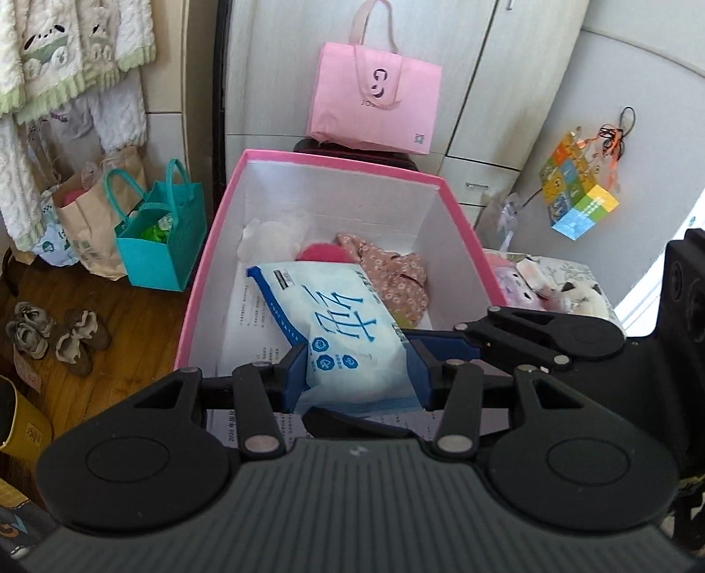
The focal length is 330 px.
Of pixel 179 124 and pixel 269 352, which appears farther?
pixel 179 124

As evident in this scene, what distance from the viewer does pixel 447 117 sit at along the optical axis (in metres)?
0.924

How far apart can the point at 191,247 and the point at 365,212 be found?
2.368ft

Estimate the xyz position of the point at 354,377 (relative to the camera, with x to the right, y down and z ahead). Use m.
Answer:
(-0.001, 0.046, 0.140)

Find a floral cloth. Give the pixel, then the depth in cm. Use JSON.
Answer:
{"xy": [388, 273], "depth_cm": 30.4}

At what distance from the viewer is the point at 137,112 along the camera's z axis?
2.545ft

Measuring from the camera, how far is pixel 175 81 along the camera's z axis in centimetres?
78.2

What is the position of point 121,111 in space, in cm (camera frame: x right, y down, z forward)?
(-71.0, -48.8, 72.2)

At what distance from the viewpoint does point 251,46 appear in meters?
0.680

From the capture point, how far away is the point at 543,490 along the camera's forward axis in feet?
0.135

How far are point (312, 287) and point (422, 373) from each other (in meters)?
0.085

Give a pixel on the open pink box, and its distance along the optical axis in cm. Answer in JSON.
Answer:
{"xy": [212, 247], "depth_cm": 20.3}

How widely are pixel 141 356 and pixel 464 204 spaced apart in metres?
1.267

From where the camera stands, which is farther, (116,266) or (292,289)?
(116,266)

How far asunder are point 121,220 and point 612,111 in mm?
1471

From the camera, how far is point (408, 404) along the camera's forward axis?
15.1 centimetres

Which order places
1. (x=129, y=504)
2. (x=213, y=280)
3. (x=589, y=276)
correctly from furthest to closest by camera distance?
(x=589, y=276)
(x=213, y=280)
(x=129, y=504)

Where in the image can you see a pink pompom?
[324,254]

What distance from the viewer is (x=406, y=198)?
33.4 cm

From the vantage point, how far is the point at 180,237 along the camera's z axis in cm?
78.9
